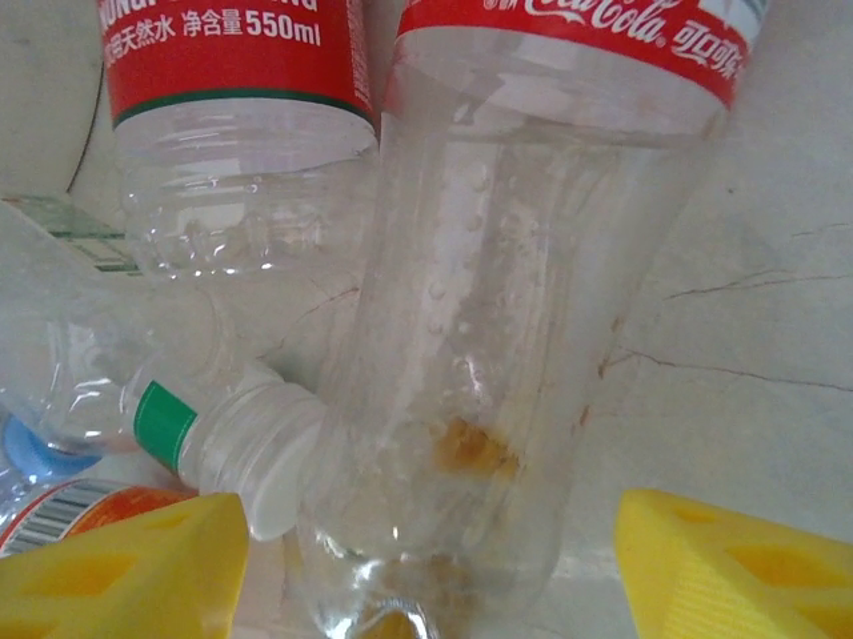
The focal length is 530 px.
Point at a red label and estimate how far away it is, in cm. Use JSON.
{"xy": [173, 52], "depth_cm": 10.3}
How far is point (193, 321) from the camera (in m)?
0.169
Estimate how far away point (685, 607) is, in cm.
7.0
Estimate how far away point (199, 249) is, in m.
0.111
